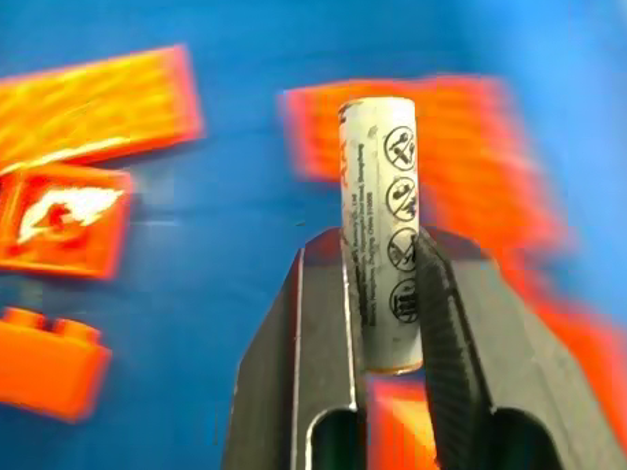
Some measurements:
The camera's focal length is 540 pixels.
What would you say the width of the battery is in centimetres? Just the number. 1.3
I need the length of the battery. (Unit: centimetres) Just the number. 4.8
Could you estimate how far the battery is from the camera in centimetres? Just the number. 9.3
